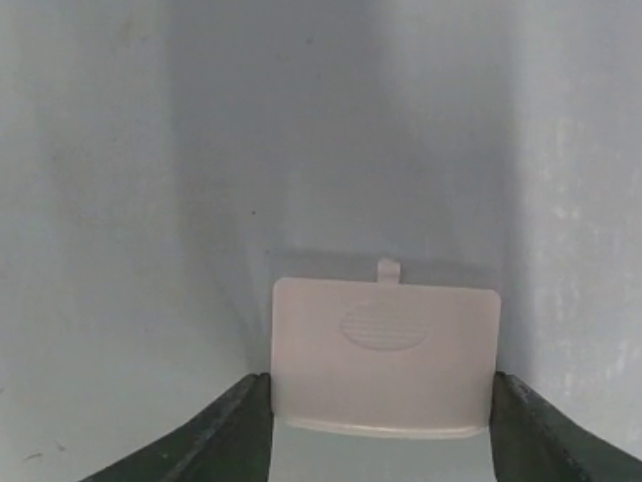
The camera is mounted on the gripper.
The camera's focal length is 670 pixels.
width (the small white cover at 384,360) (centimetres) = 4.8
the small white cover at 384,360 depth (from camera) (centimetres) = 14.6
